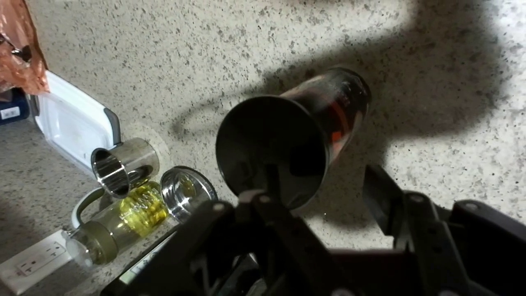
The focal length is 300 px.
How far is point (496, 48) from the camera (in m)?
0.291
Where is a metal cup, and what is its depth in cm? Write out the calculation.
Position in the image: (125, 165)
Opposite edges: (98, 181), (149, 144)
Size in pixels = √((149 - 98)² + (181 - 144)²) = 63 px
Real size ≈ 11.8 cm
Depth = focal length · real size / size in pixels = 300 · 11.8 / 63 = 56.2 cm
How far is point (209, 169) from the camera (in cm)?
55.3
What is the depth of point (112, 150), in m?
0.564
